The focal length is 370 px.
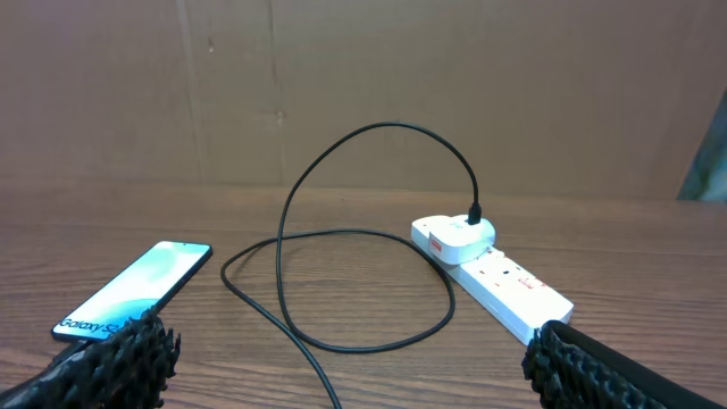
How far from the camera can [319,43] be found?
0.544 m

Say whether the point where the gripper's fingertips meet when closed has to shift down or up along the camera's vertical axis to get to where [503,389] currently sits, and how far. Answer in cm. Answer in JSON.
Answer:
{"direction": "down", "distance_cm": 10.8}

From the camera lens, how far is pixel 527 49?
521 millimetres

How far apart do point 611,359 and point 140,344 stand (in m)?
0.097

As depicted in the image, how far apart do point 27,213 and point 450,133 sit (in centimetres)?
65.4

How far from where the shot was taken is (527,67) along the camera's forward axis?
0.531m

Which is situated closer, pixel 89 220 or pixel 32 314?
pixel 32 314

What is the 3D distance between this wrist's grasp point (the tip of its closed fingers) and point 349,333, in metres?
0.254

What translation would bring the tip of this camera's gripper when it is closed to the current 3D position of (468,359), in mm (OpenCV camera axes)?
(91, 96, 213)

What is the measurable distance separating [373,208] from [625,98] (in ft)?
1.323

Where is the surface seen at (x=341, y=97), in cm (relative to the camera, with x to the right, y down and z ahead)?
(-3.0, -16.5, 57.3)

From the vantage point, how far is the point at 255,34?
54.7 centimetres

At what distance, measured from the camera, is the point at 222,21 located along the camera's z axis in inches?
21.39

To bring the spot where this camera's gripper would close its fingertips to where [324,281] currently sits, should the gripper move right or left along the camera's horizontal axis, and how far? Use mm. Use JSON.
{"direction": "left", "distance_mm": 39}

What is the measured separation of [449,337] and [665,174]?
1.639 feet

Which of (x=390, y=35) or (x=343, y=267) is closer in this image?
(x=343, y=267)

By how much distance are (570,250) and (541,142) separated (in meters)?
0.194

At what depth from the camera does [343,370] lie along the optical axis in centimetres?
29.8

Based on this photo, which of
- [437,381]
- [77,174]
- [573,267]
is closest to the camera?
[437,381]

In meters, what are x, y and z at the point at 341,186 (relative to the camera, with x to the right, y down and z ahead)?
(-0.033, -0.028, 0.633)

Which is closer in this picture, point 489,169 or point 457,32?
point 457,32

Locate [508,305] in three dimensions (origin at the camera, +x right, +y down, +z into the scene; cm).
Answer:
(13.5, 9.3, 33.5)

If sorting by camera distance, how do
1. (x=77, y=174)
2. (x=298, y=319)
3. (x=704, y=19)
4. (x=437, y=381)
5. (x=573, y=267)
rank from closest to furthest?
(x=437, y=381)
(x=298, y=319)
(x=573, y=267)
(x=704, y=19)
(x=77, y=174)

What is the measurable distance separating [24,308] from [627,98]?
788mm

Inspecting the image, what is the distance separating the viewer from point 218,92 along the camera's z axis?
58.6 centimetres

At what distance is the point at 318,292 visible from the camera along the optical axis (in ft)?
1.267

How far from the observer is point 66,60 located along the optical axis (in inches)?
23.09
